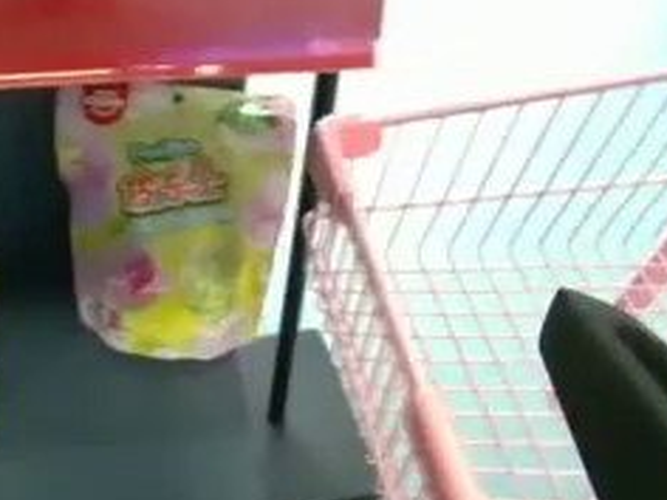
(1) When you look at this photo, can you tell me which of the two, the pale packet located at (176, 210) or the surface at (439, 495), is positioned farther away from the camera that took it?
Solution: That would be the pale packet located at (176, 210).
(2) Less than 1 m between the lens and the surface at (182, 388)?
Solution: Yes.
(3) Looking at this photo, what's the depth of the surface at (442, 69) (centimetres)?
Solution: I'd say 214.8 cm.
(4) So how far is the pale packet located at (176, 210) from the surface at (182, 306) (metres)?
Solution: 0.074 m or so.
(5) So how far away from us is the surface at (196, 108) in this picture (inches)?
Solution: Somewhere near 25.7 in.
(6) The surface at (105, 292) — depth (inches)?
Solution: 27.1 in.
